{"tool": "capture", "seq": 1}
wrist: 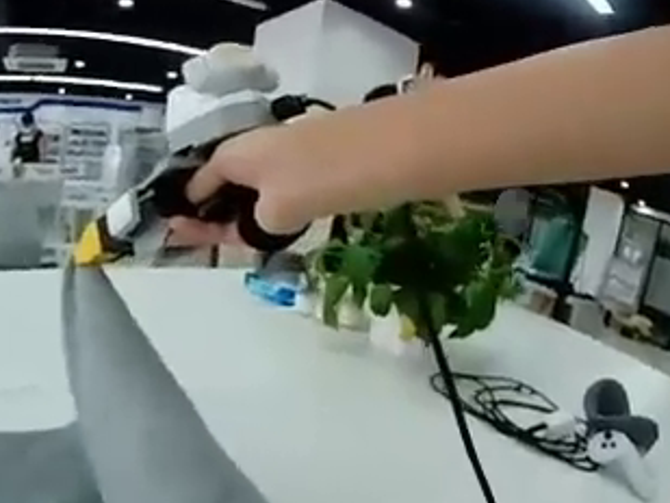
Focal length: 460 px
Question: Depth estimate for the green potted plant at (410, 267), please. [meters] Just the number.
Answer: 0.75

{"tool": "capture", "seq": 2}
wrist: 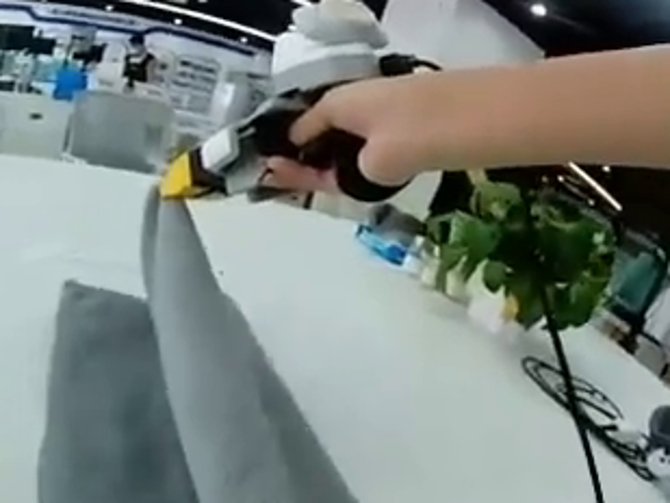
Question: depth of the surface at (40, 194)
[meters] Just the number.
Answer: 0.65

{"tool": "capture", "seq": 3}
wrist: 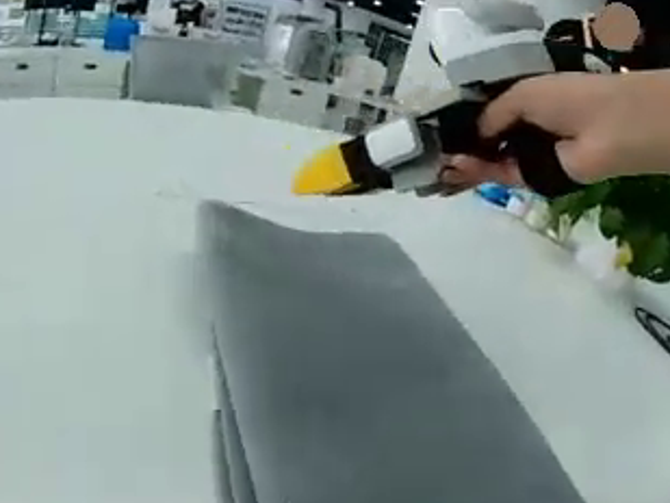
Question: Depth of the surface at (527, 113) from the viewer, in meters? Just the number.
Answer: 0.23

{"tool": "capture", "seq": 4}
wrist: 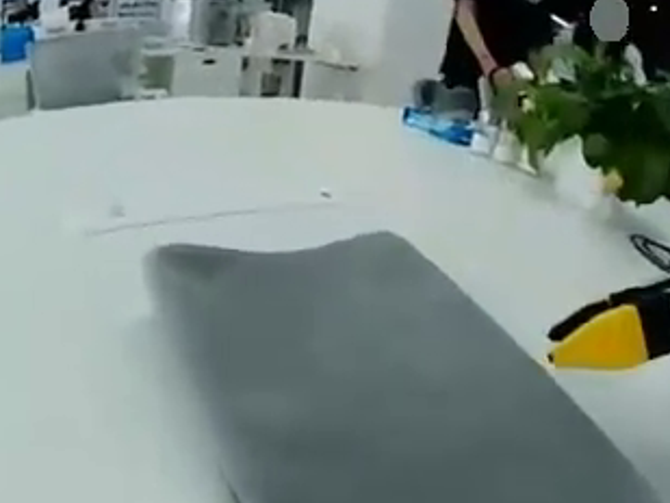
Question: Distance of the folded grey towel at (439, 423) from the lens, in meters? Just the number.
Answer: 0.20

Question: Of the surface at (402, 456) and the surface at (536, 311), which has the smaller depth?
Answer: surface at (402, 456)

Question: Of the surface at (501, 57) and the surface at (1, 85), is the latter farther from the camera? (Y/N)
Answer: Y.

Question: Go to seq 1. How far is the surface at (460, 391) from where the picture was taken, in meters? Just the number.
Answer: 0.72

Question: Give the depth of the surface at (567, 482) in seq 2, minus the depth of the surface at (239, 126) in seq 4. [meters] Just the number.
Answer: -0.26

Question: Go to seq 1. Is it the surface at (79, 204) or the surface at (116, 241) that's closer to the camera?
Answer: surface at (116, 241)

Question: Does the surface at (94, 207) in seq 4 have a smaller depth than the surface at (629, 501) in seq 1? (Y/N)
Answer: Y.

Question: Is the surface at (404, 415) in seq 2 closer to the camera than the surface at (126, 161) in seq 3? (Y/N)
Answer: Y.

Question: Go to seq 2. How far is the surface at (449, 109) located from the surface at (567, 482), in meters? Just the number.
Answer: 0.42

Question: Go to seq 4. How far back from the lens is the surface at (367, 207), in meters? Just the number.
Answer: 0.45

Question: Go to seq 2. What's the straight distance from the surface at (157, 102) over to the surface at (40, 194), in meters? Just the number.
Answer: 1.95

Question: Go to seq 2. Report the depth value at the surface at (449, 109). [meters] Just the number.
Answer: 0.21

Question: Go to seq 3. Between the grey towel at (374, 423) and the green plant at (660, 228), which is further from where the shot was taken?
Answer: green plant

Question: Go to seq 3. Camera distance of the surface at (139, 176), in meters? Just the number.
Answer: 0.47

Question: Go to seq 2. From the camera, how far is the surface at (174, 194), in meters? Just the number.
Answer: 0.32

